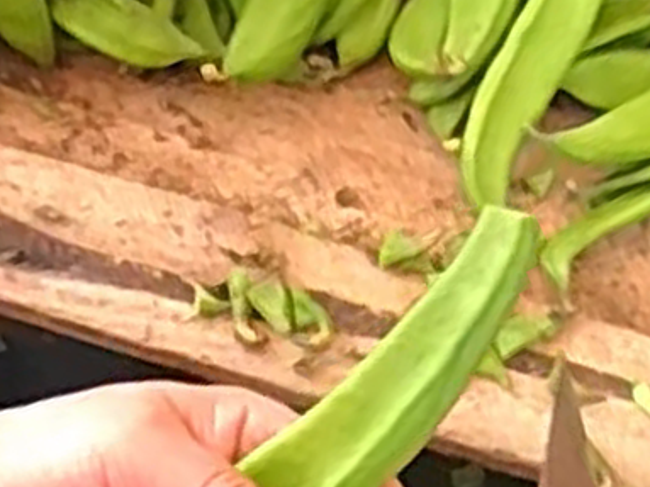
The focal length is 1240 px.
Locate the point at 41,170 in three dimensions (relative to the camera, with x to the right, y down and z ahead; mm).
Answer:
(-117, -31, 519)

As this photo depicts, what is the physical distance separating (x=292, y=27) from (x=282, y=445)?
24.6 cm

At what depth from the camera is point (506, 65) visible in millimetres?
530

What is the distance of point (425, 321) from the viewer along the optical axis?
320mm

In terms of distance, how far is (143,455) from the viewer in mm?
325

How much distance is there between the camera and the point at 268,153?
0.535m

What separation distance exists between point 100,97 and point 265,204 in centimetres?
9.5

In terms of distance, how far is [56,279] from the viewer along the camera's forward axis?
483mm

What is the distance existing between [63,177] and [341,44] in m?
0.136

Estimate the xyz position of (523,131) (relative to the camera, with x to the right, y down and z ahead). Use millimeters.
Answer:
(84, -47, 517)

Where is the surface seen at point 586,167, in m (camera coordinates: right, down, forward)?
(0.110, -0.032, 0.514)

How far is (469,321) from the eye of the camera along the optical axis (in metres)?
0.313

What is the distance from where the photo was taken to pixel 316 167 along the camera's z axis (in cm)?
53.3

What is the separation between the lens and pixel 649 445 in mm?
454

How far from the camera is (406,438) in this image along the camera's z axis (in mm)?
322
